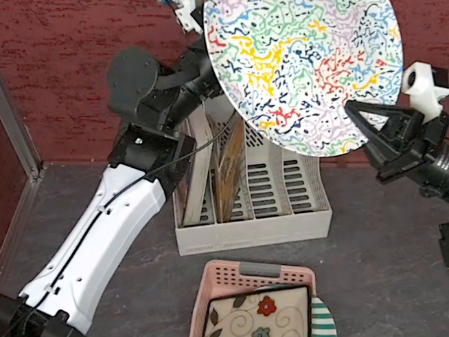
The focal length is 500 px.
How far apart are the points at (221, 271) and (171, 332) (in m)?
0.149
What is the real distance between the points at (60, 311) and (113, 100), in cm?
21.1
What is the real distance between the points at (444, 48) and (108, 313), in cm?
86.5
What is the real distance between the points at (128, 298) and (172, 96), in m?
0.574
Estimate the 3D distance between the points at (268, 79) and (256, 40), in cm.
4.1
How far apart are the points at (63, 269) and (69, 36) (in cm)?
68.3
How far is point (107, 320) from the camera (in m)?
0.963
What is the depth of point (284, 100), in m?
0.524
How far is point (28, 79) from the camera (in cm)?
107.9
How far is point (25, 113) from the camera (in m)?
1.151
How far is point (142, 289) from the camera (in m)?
1.013
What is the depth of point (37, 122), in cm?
117.1
